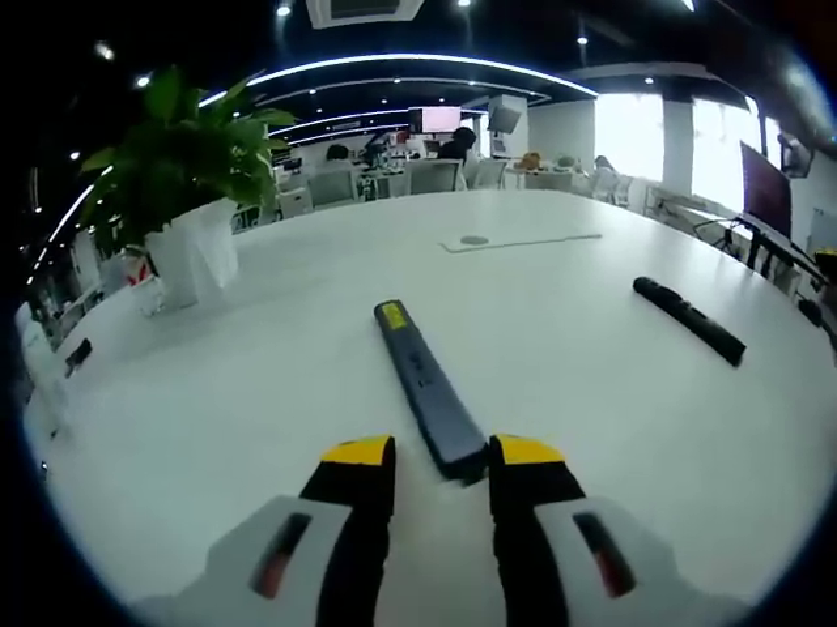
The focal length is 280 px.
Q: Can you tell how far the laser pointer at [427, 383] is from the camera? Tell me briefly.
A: Estimated at 0.144 m.
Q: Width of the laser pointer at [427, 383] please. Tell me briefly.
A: I'd put it at 0.024 m.
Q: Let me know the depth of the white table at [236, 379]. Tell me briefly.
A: It's about 0.163 m away.
